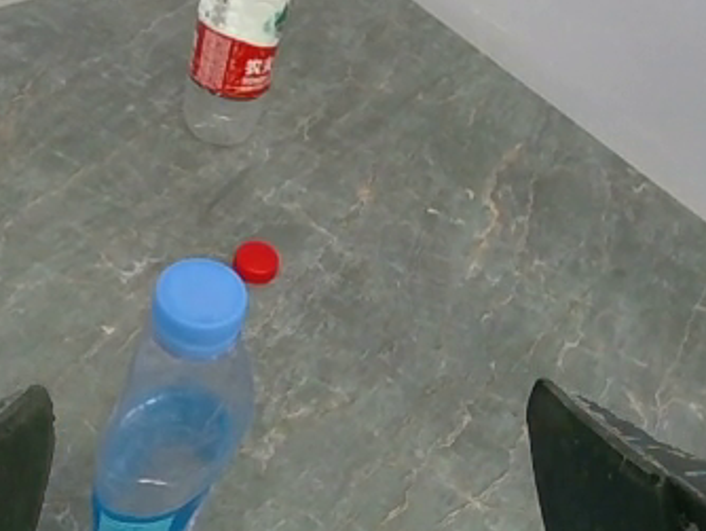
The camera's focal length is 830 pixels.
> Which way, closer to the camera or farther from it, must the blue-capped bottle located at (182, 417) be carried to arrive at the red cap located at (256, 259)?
farther
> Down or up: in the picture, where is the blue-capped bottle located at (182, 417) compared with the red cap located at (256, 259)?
down
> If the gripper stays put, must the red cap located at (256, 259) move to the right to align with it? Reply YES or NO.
YES
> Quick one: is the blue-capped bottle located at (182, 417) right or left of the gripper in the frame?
left
